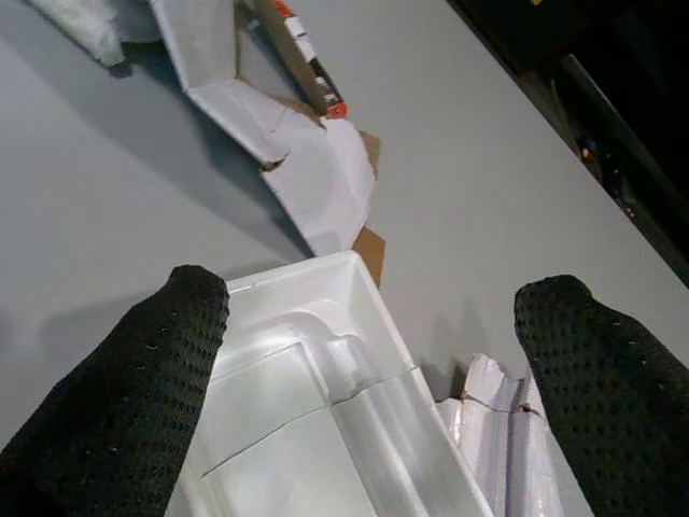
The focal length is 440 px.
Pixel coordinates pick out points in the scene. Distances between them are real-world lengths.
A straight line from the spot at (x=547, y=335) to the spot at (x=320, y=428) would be 11.5 cm long.
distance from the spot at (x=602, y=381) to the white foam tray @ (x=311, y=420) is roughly 12.6 cm
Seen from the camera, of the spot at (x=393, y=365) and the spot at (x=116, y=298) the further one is the spot at (x=393, y=365).
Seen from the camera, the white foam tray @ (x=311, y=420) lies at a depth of 17.5 cm.
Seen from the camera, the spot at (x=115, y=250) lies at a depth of 16.1 cm.
